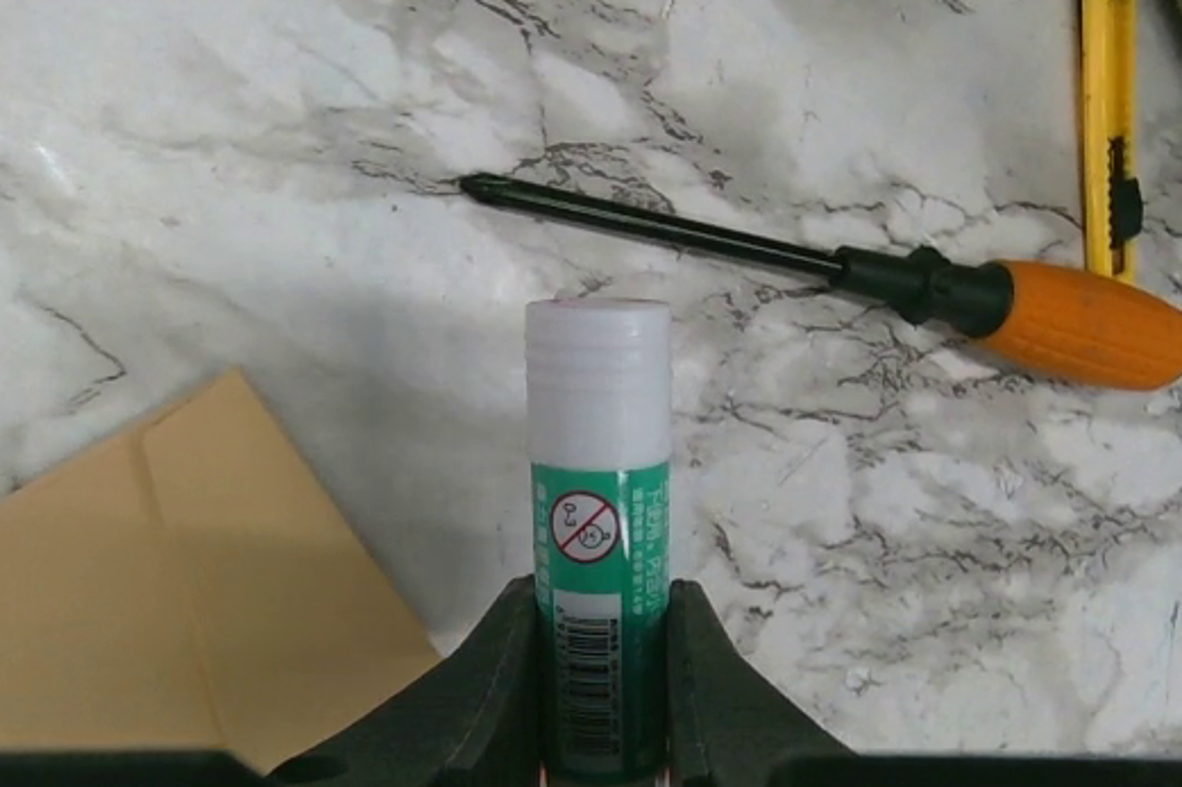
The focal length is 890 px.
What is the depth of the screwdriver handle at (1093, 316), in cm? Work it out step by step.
Actual size ≈ 2.5 cm
Edge pixels: (1078, 379), (1104, 278)
Size in pixels = √((1104 - 1078)² + (379 - 278)²) = 104 px
Depth = focal length · actual size / size in pixels = 890 · 2.5 / 104 = 21.4 cm
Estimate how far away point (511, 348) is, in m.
0.170
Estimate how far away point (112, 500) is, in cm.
14.1
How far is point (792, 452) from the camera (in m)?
0.205
